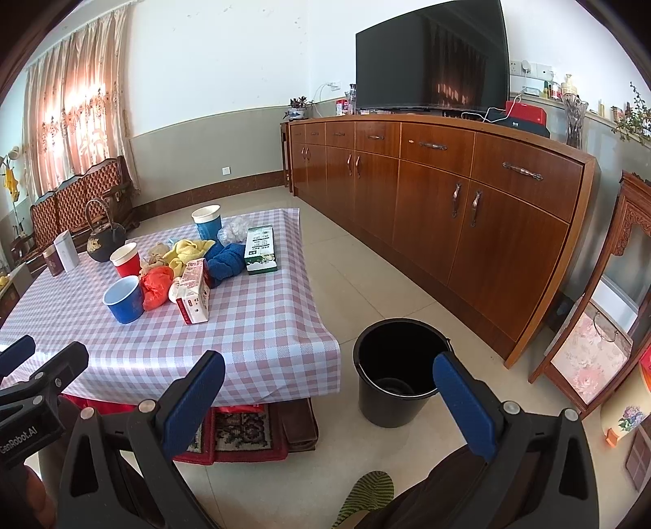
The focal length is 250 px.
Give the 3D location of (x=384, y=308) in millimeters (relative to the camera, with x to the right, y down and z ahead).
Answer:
(239, 118, 1040)

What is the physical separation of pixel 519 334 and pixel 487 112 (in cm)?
83.3

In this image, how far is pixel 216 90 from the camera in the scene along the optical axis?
189.2 cm

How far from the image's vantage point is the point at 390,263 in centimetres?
131.5

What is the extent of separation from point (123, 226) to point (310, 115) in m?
2.25

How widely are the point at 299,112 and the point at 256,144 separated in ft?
2.00

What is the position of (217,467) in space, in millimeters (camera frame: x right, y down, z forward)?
(-306, 517, 495)

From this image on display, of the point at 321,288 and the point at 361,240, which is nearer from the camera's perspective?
the point at 321,288

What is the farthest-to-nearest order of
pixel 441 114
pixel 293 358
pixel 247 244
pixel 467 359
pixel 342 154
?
pixel 342 154 > pixel 441 114 > pixel 467 359 > pixel 247 244 > pixel 293 358

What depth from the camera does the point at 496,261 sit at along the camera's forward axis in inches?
27.79

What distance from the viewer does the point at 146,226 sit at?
2122mm

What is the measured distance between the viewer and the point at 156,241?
2.017 ft

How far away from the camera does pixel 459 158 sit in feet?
2.34

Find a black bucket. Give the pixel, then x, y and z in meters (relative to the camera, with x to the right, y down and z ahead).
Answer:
[396, 369], at (0.208, 0.273, 0.717)

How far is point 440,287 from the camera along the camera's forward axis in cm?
100.7

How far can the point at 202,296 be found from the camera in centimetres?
33.3

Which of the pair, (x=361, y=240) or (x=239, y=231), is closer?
(x=239, y=231)

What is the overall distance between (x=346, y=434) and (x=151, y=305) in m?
0.58
